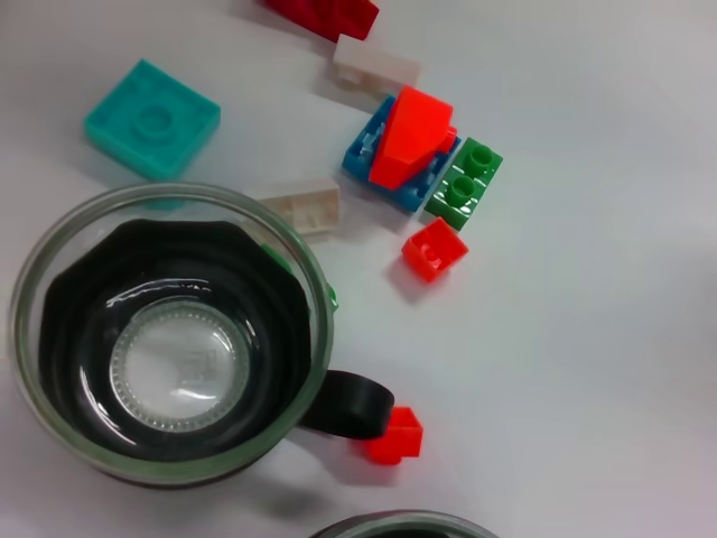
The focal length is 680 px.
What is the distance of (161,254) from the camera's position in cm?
19.8

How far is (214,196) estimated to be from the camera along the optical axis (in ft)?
0.587

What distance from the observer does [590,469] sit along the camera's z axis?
8.81 inches

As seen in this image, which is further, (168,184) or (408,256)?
(408,256)

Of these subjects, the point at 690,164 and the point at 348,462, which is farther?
the point at 690,164

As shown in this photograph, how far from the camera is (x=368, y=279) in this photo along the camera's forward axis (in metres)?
0.232

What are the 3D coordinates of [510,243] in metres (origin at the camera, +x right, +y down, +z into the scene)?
(0.058, -0.011, 0.249)

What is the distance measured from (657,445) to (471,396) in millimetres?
66

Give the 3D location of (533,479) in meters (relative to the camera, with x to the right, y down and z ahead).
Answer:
(0.058, 0.065, 0.219)

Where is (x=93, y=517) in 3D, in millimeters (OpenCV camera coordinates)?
(-70, 67, 188)

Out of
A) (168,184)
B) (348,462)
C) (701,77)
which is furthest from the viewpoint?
(701,77)

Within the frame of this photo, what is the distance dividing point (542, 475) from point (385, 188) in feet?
0.355

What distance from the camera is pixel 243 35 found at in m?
0.257

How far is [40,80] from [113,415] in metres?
0.119

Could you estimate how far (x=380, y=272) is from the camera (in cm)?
23.4

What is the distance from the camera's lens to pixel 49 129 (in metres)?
0.226

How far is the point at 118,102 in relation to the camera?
22.4 centimetres

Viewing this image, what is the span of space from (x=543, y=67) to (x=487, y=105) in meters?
0.034

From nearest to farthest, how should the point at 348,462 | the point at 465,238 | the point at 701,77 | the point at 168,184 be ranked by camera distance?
1. the point at 168,184
2. the point at 348,462
3. the point at 465,238
4. the point at 701,77

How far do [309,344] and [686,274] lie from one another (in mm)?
161

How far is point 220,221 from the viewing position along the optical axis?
0.612 feet

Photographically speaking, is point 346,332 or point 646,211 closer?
point 346,332

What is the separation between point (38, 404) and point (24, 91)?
4.92 inches
